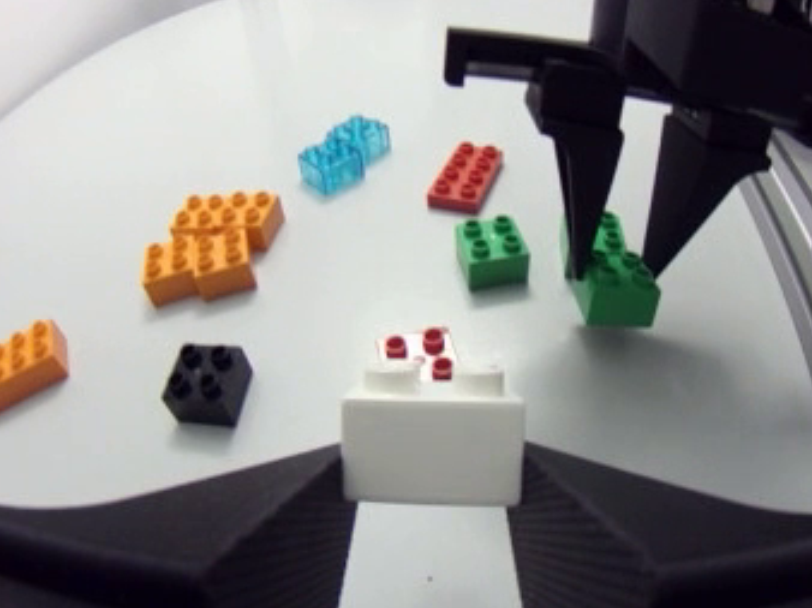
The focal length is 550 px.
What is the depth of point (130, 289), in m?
0.294
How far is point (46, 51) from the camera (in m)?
0.656
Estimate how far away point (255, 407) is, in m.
0.233
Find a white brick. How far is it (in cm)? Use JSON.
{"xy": [433, 438], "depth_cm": 9.5}
